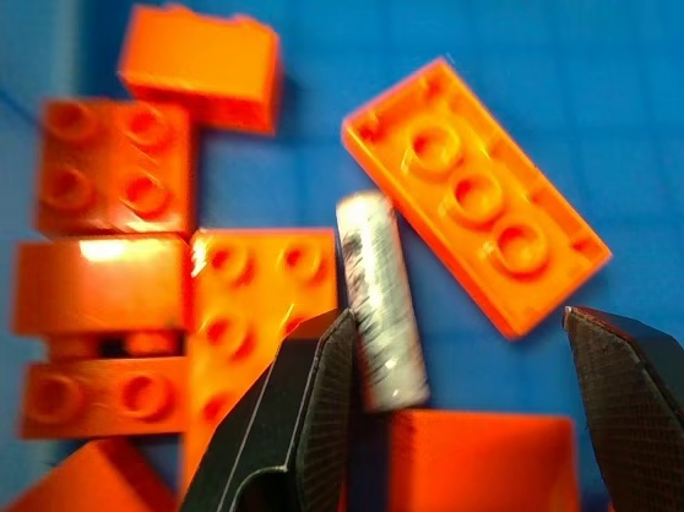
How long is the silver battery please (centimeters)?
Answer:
Probably 4.8 cm.
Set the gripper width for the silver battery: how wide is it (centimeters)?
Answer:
Close to 1.3 cm.
